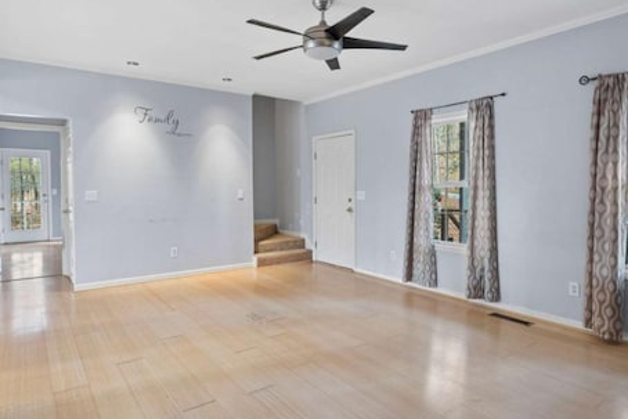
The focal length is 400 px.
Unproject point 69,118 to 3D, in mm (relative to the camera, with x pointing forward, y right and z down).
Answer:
(4765, -2919, -1095)

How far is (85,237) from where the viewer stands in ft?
16.1

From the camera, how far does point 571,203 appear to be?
143 inches

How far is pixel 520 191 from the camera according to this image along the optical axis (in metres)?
3.99

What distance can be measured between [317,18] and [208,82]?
2607 millimetres

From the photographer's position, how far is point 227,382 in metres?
2.69

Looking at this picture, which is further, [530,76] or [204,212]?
[204,212]

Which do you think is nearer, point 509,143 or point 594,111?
point 594,111

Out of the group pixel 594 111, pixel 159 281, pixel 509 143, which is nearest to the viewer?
pixel 594 111

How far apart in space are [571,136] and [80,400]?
169 inches

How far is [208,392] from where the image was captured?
101 inches

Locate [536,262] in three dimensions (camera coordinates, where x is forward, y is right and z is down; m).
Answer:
(3.91, 2.13, 0.50)

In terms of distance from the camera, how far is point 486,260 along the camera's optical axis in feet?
13.8

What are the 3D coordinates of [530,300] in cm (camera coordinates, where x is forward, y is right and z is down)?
(397, 210, 88)

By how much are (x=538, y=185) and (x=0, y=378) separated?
4.60 metres

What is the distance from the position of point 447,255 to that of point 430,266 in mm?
239

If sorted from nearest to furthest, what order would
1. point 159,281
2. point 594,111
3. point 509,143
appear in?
point 594,111 → point 509,143 → point 159,281

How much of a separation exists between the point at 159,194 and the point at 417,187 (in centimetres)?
338

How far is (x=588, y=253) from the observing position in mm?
3447

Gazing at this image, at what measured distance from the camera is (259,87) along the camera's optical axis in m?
5.87

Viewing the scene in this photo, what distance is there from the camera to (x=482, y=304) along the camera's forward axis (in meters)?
4.31

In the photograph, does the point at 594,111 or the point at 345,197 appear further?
the point at 345,197

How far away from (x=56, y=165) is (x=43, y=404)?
8023 millimetres
